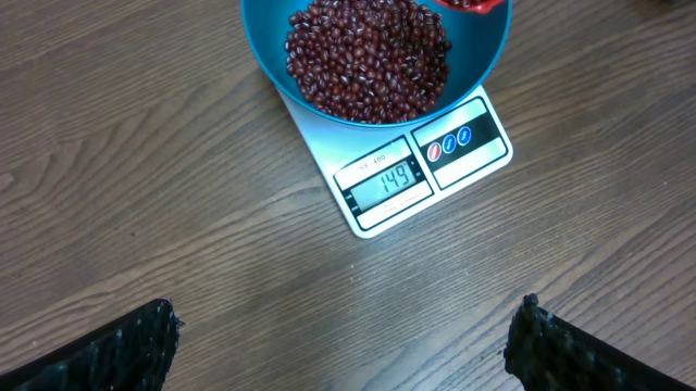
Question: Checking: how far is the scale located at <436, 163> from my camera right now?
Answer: approx. 29 centimetres

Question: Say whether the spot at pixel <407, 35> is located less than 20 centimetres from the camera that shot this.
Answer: no

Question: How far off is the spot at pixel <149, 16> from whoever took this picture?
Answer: approx. 32 centimetres

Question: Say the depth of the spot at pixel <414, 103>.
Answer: approx. 26 centimetres

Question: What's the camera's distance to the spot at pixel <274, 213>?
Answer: approx. 30 centimetres

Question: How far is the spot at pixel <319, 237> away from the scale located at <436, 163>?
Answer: approx. 12 centimetres

